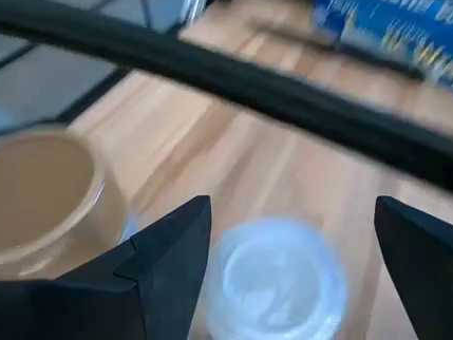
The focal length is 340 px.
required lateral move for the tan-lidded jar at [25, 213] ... left
